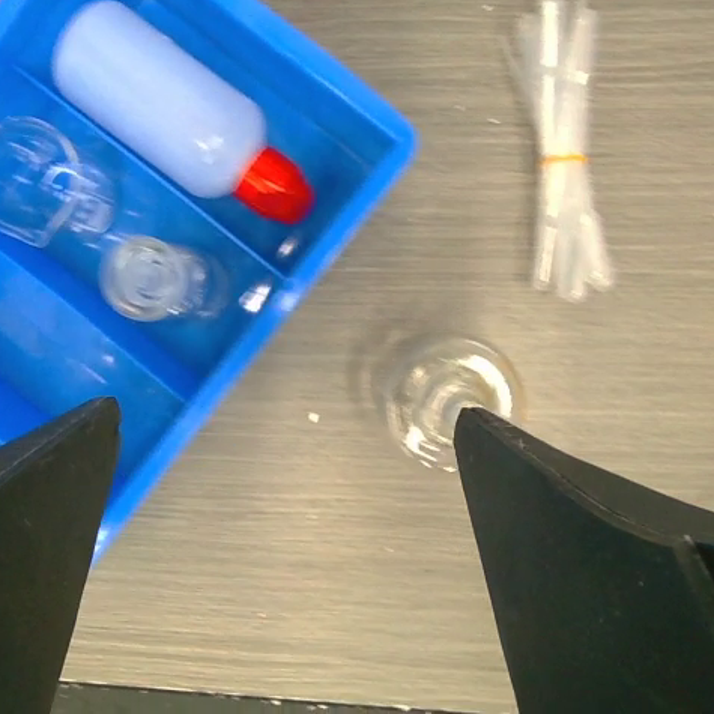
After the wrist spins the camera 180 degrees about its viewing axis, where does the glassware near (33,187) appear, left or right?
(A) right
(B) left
(A) right
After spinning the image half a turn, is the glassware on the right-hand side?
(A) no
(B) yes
(B) yes
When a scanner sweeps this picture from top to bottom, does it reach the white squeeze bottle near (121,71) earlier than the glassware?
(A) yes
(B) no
(A) yes
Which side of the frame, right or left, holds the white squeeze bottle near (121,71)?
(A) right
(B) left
(B) left
